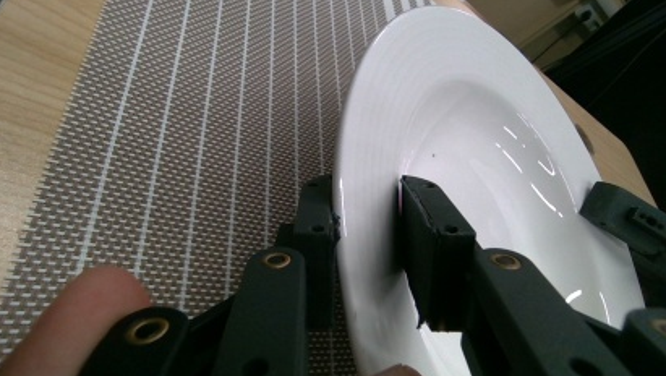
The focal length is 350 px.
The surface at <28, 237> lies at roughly 3.3 in from the camera.
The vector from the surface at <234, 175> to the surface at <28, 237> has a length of 2.3 in.
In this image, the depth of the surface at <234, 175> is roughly 4.9 in.
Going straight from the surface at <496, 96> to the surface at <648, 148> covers 56.8 in.
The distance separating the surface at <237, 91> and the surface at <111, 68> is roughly 1.7 in.
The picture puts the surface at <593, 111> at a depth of 52.1 in.
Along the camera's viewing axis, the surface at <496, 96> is 6.7 in out.
